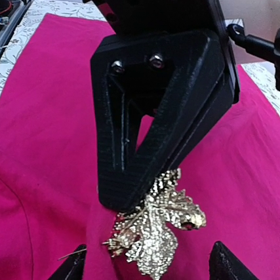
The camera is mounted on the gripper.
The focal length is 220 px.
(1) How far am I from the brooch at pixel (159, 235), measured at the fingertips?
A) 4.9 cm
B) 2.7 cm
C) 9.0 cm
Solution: B)
